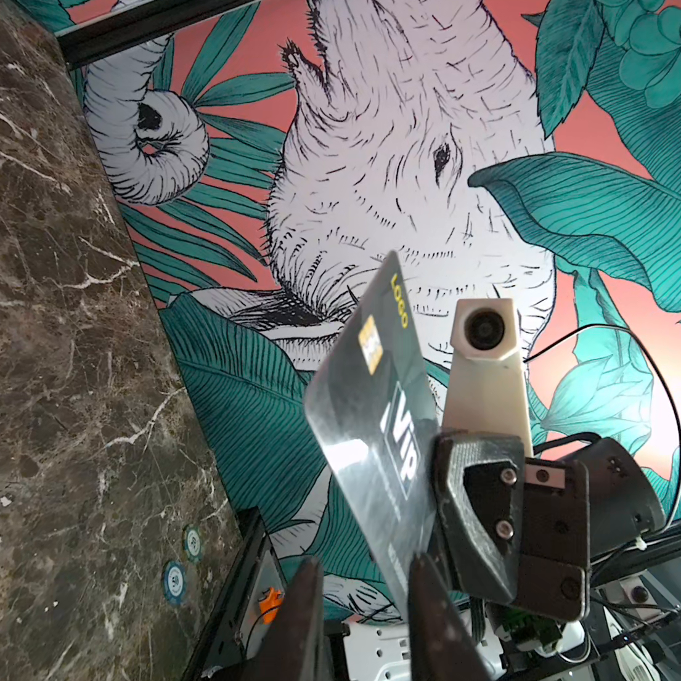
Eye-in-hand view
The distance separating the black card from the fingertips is 0.03 metres.
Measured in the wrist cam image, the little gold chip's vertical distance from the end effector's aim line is 0.04 metres up.
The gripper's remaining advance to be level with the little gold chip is 0.02 metres.
